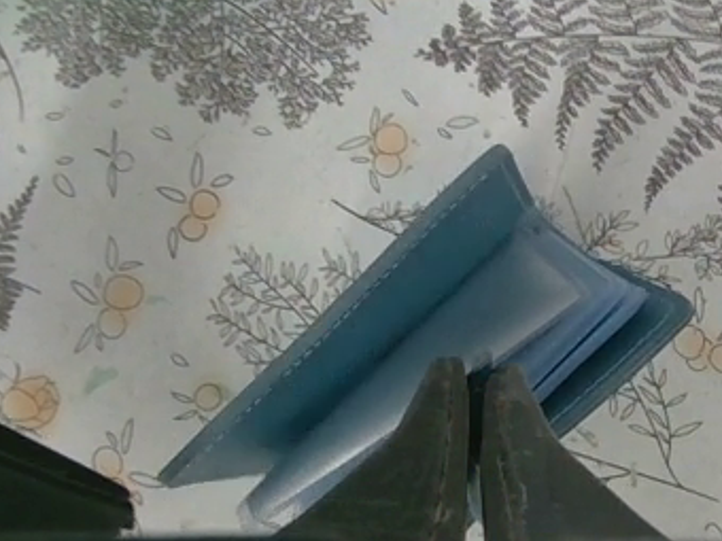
- depth of the spot at pixel (255, 312): 280 mm.
- 3D distance between the spot at pixel (60, 408) and the spot at pixel (718, 41): 225 mm.
- the spot at pixel (362, 198) distance from viewpoint: 277 mm.
- the spot at pixel (90, 18) camera range: 311 mm.
- the spot at pixel (718, 41) depth: 255 mm.
- camera depth of the spot at pixel (264, 194): 285 mm.
